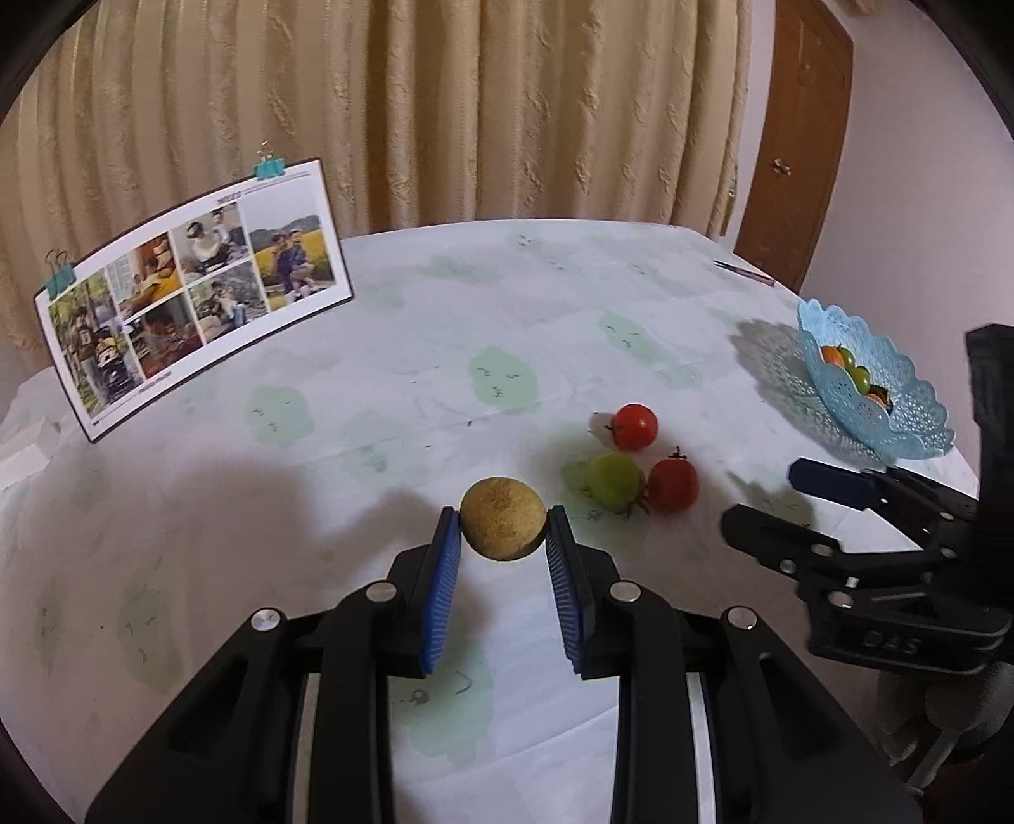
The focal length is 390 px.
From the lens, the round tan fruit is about 0.111 metres away.
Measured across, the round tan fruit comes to 0.026 metres.
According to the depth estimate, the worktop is 0.279 metres from the camera.
